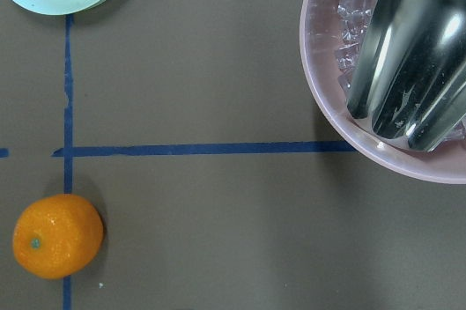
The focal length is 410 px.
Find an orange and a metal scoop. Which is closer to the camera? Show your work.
Orange: at (59, 231), depth: about 35.6 cm
Metal scoop: at (451, 24), depth: about 27.2 cm
Depths: 27.2 < 35.6
Answer: metal scoop
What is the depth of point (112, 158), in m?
0.407
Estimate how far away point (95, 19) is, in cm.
42.1
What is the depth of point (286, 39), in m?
0.381
